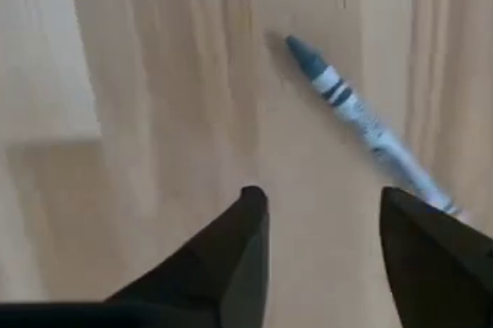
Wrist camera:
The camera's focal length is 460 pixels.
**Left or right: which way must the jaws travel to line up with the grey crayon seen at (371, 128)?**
right

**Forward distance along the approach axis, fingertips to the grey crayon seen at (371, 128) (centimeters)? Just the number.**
5

